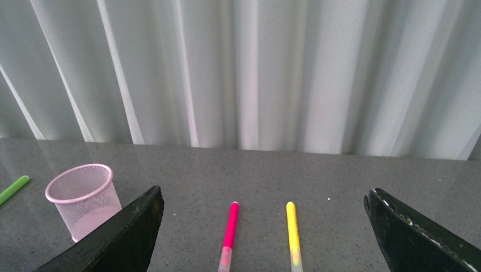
Question: Counting pixel columns from the left edge, does the yellow marker located at (294, 246) sit in a lower-numbered column than the cup located at (80, 182)?
Answer: No.

Question: Would shoving the cup located at (80, 182) rightward bring it closer to the middle of the picture?
Answer: Yes.

